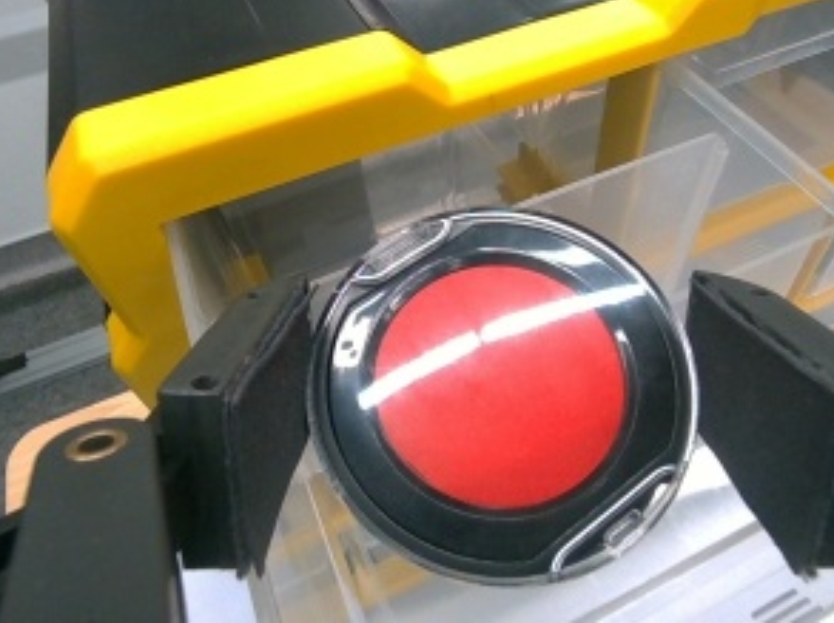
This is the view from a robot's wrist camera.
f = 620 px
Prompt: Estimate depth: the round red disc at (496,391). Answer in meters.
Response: 0.080 meters

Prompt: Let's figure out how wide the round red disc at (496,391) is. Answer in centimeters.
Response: 3.2 centimeters

